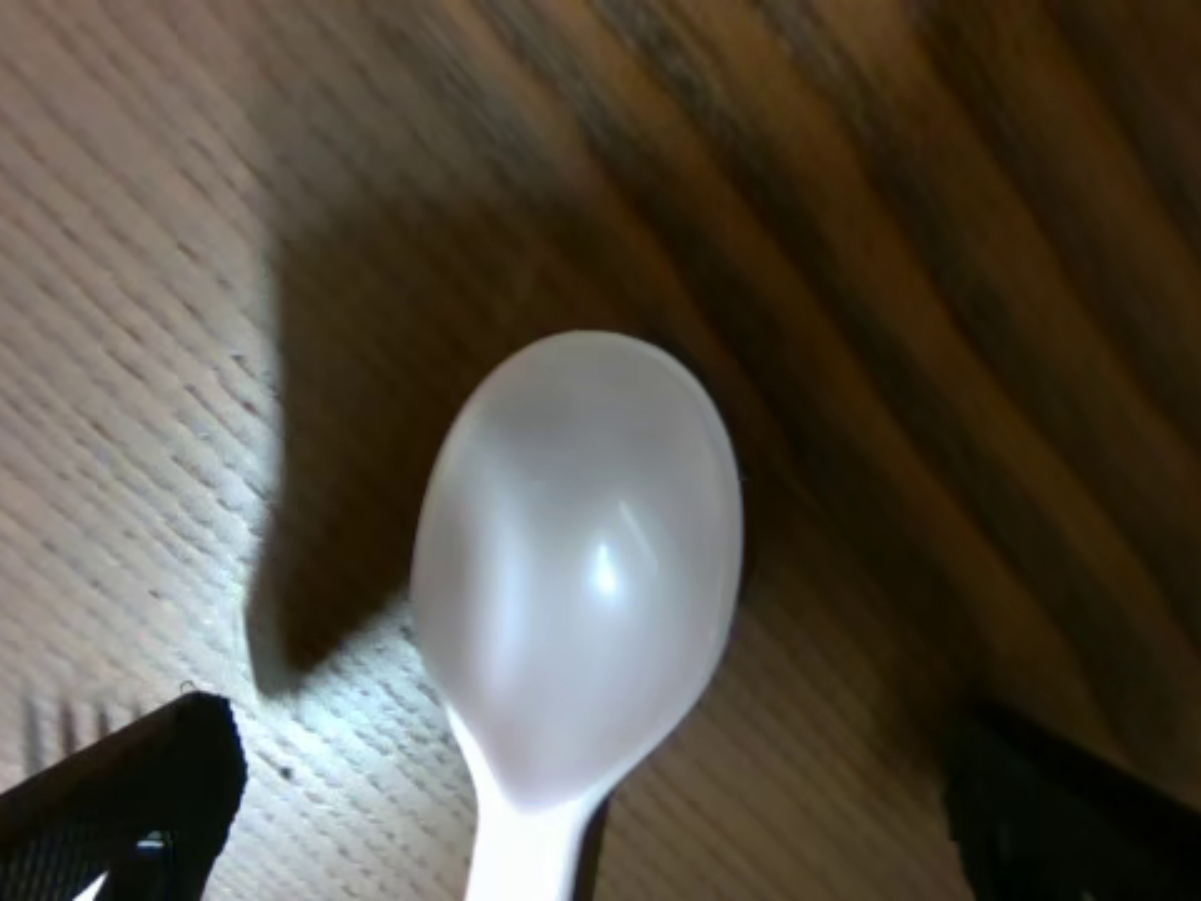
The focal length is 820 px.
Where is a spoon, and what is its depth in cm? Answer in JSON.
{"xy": [581, 529], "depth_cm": 7.6}
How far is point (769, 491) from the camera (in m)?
0.086
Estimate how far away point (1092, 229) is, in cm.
7.3
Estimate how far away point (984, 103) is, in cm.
7.0
